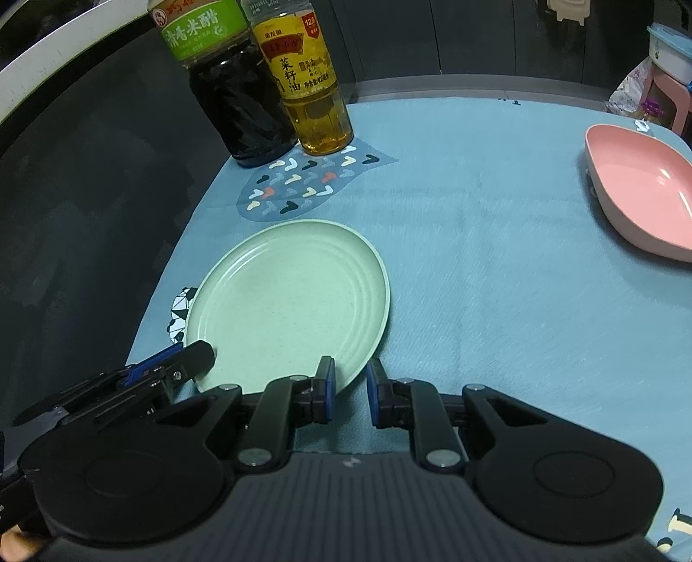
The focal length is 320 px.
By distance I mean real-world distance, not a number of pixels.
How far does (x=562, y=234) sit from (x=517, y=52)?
4.257 feet

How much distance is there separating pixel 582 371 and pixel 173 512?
186 millimetres

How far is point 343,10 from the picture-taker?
3.019 ft

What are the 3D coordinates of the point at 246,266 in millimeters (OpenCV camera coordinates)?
(-70, -14, 212)

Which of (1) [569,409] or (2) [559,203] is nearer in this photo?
(1) [569,409]

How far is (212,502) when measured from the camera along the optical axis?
4.1cm

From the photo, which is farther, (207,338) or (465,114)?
(465,114)

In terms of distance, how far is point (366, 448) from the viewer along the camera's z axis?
15.0 centimetres

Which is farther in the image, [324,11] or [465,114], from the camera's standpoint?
[324,11]

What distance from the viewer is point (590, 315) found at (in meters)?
0.151

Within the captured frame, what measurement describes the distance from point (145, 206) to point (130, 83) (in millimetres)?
173

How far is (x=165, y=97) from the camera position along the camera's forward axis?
0.343m

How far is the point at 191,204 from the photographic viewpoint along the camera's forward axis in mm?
429

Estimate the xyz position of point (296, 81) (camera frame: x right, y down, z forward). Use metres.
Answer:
(-0.042, -0.166, 0.220)

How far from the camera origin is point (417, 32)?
3.166 ft

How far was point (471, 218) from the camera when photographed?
207mm

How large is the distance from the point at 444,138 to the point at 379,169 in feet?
0.233

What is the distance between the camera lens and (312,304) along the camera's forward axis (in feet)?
0.603

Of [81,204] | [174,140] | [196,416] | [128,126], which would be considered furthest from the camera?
[174,140]

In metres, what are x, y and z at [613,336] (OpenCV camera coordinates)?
(0.155, 0.029, 0.140)

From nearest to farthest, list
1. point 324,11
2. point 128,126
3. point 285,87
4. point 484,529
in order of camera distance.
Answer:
point 484,529 < point 285,87 < point 128,126 < point 324,11

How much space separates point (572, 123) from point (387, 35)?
45.09 inches

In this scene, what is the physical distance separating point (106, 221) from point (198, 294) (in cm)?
21.9
